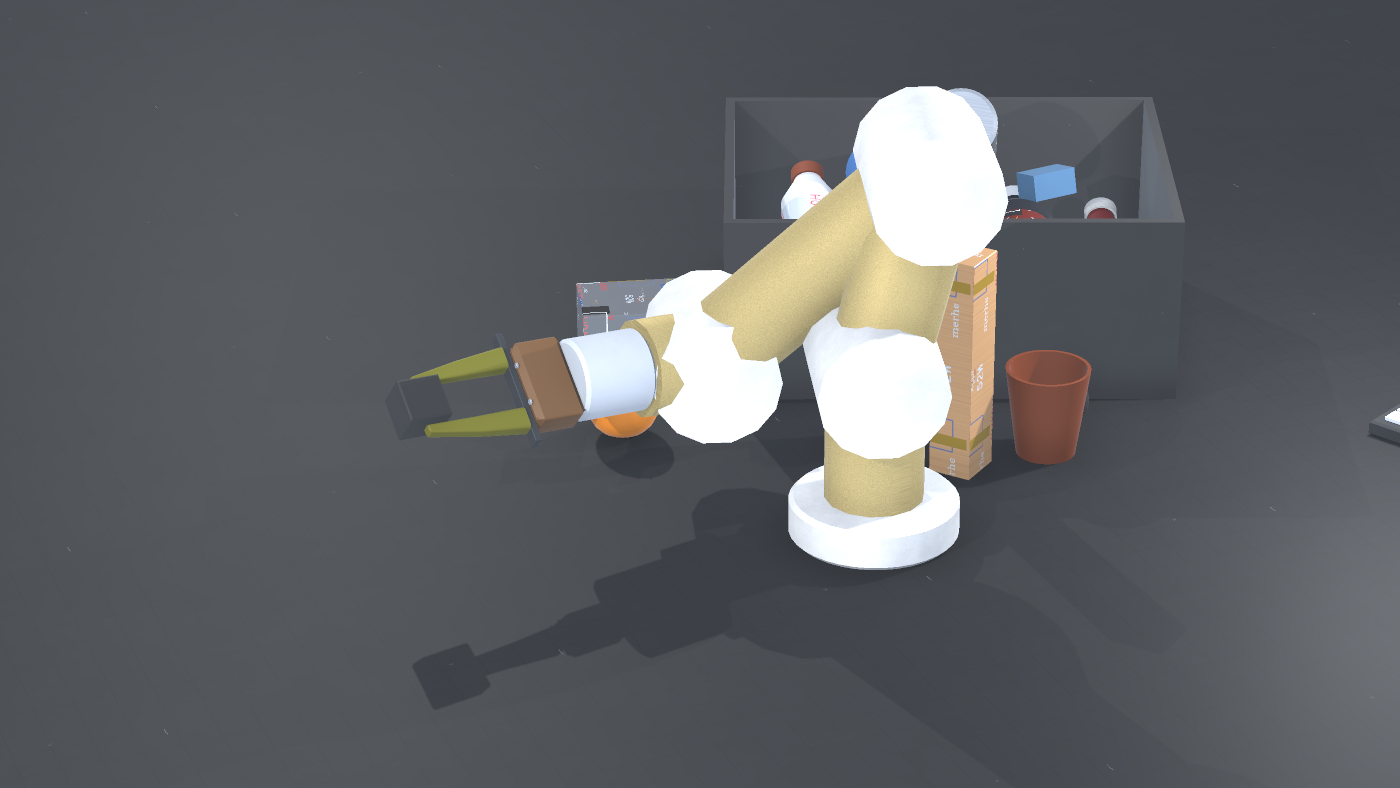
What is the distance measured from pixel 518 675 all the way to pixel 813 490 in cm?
33.8

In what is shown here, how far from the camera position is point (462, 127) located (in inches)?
155.02

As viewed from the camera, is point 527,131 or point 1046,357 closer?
point 1046,357

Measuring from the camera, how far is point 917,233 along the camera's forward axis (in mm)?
2937

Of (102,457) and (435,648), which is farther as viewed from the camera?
(102,457)

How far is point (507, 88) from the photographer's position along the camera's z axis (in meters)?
4.04

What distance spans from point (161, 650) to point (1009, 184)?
1027 millimetres

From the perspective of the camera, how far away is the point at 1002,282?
3.29m

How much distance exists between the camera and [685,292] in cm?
315.5

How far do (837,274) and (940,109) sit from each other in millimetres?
159

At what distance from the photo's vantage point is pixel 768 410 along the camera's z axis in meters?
3.12

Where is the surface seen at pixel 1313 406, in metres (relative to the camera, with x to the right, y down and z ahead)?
(0.541, 0.011, 3.322)

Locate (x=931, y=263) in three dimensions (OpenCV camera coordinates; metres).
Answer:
(0.181, -0.102, 2.949)

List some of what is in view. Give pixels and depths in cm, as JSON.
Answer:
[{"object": "box", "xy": [968, 369], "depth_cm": 315.3}]

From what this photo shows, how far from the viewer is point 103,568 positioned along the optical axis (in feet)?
10.06

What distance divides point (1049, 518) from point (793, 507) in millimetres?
220

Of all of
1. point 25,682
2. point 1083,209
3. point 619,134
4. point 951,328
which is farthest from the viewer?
point 619,134

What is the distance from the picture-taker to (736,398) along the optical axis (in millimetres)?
3112
